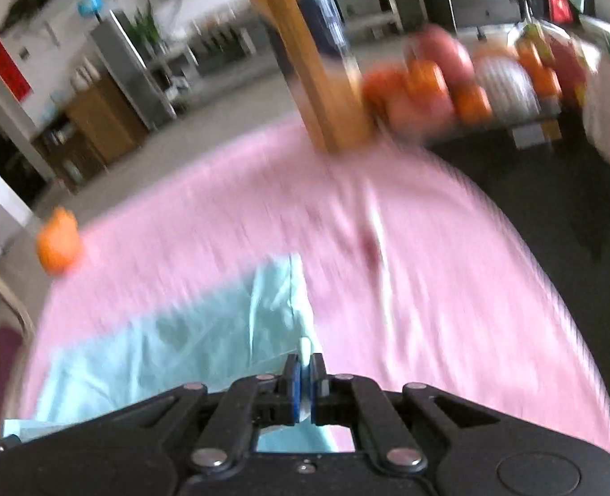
closer: point (206, 49) or the garment at (176, 345):
The garment at (176, 345)
range to the tall orange-coloured bottle at (324, 63):
33.0 centimeters
point (330, 161) distance from lens:
42.6 centimeters
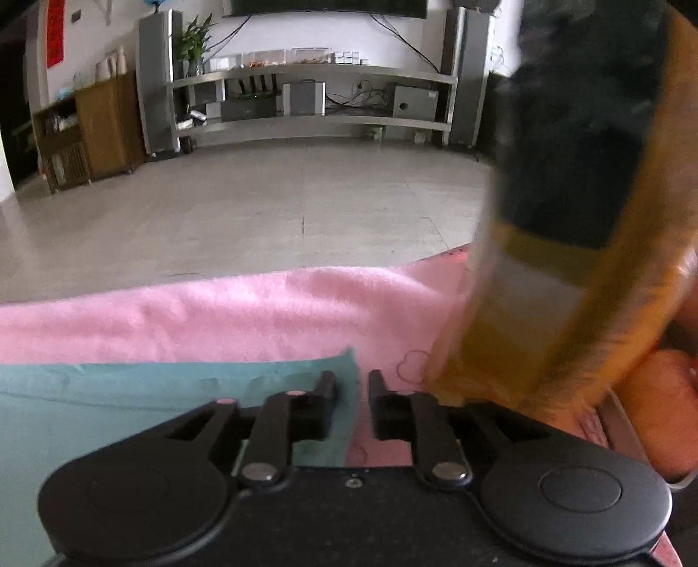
closer: the garment at (131, 393) or the pink blanket at (218, 305):
The garment
range to point (122, 139):
134.2 centimeters
point (162, 415) distance from lens:
15.6 centimeters
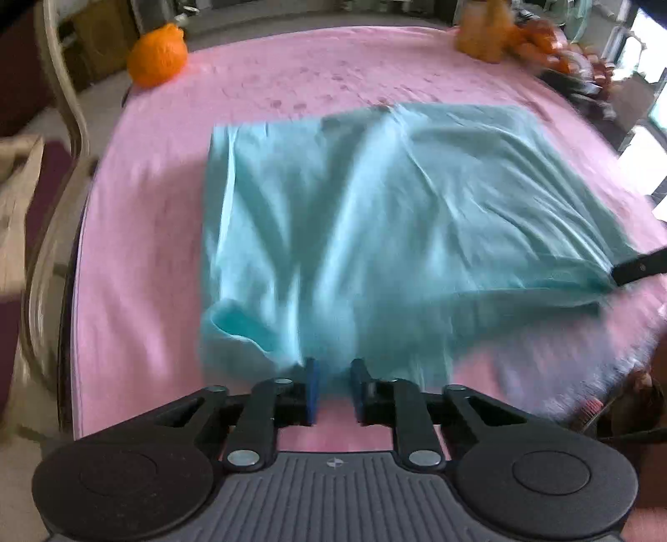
closer: point (455, 87) or the pink-covered table at (166, 208):
The pink-covered table at (166, 208)
range to point (146, 253):
21.6 centimeters
point (399, 42) distance from lens:
41.7 centimeters
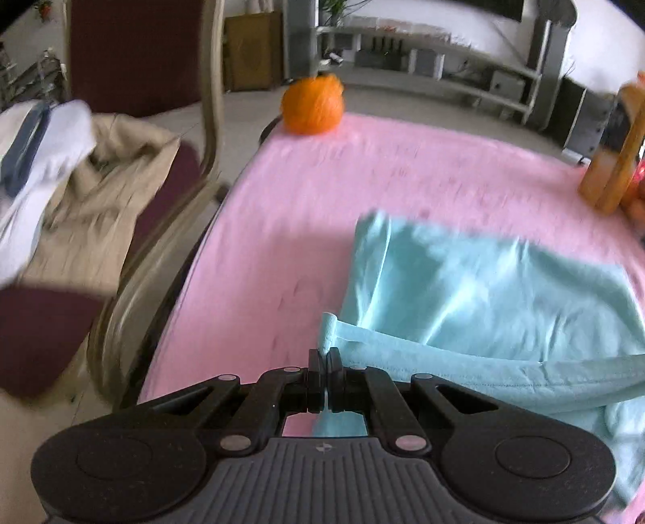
closer: the orange fruit at (313, 106) or the garment at (484, 290):
The garment
range to the chair at (177, 169):
29.2 centimeters
point (313, 208) distance from lens:
31.8 centimeters
